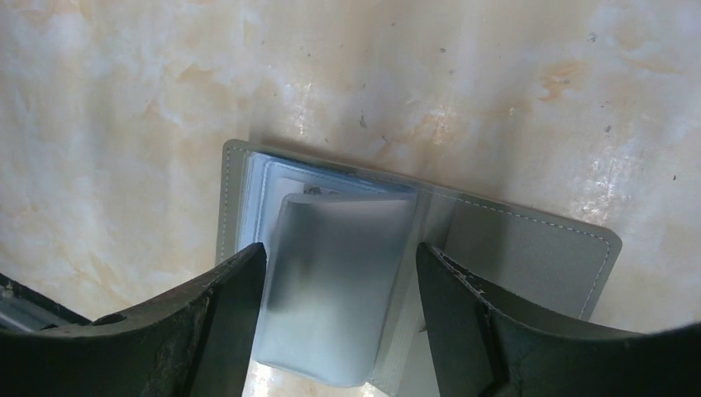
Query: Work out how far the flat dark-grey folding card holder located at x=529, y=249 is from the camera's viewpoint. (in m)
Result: 0.138 metres
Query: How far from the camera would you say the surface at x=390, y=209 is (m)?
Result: 0.140 metres
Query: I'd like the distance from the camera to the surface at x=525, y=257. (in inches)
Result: 5.5 inches
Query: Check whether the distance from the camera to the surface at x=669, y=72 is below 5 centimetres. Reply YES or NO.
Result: NO
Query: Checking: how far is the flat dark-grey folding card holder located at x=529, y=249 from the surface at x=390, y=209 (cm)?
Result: 5.6 centimetres
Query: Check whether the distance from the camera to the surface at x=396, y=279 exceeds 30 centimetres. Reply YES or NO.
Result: NO
